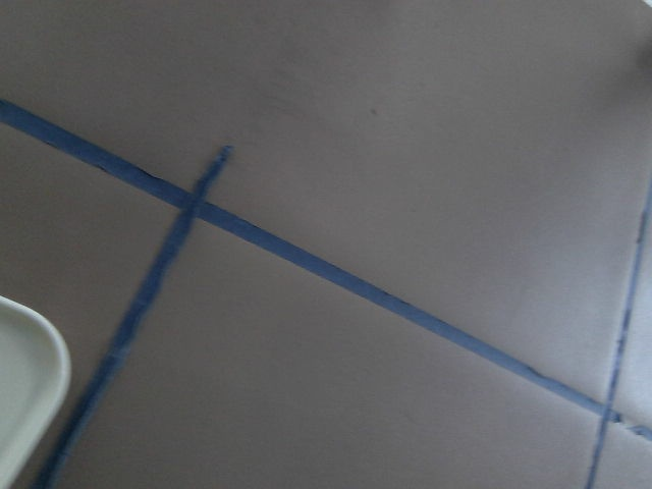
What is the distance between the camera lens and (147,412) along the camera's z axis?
25.3 centimetres

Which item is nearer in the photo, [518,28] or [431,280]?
[431,280]

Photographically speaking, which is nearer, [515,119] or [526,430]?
[526,430]

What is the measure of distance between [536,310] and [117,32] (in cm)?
35.9

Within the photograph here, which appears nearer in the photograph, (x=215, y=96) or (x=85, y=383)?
(x=85, y=383)

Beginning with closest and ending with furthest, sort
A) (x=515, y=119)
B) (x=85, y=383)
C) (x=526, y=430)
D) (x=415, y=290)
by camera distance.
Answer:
(x=85, y=383) → (x=415, y=290) → (x=526, y=430) → (x=515, y=119)

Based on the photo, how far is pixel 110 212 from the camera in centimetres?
24.5

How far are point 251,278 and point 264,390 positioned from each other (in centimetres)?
6.9

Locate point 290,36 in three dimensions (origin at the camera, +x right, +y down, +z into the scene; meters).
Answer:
(-0.023, -0.137, 0.308)

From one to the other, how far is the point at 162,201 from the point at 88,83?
0.069 meters

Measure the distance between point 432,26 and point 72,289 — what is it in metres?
0.321

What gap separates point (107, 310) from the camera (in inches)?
9.58

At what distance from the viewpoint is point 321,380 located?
31.0 cm

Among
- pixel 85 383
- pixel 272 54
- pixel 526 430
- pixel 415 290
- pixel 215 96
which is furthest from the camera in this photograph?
pixel 526 430

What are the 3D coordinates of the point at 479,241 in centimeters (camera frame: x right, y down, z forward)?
(12.1, -0.4, 37.5)

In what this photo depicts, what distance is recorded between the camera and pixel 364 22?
0.341 m

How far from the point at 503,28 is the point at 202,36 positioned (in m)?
0.277

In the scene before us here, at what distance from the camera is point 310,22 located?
12.46 inches

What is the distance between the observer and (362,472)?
0.315 metres

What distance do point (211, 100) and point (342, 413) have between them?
0.703 feet

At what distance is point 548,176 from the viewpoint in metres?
0.416

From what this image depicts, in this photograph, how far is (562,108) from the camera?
434 millimetres

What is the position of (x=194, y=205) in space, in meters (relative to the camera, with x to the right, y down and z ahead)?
(-0.075, -0.024, 0.269)
